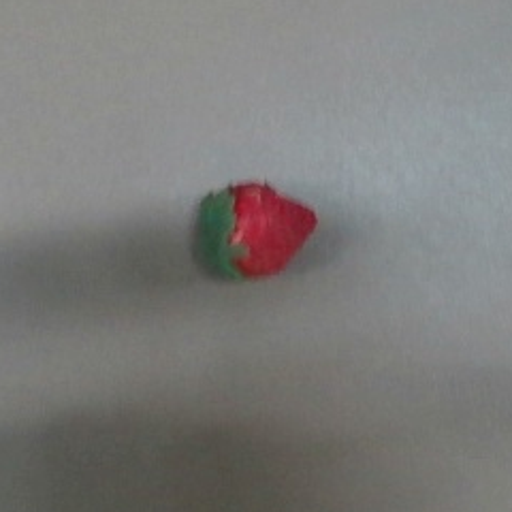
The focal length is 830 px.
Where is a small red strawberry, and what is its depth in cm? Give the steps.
Position in the image: (254, 229)
Endpoints: (202, 206), (291, 256)
Apparent span = √((291 − 202)² + (256 − 206)²) = 102 px
Physical span ≈ 3.4 cm
Distance from the camera = focal length × physical span / apparent span = 830 × 3.4 / 102 = 27.7 cm
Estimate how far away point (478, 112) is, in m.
0.272
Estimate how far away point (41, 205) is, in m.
0.280
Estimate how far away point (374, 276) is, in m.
0.274
